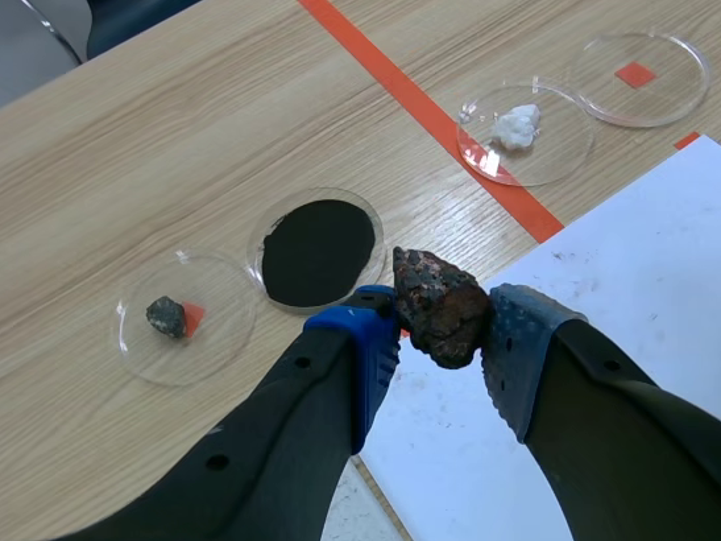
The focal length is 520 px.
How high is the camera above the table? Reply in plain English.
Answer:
The camera is at 27.4 cm.
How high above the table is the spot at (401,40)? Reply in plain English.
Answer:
It's 0.0 cm up.
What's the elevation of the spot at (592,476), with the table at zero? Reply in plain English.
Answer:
It's 16.5 cm up.
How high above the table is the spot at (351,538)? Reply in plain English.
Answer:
Its height is 1.5 cm.
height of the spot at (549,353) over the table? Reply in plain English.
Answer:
Its height is 16.1 cm.
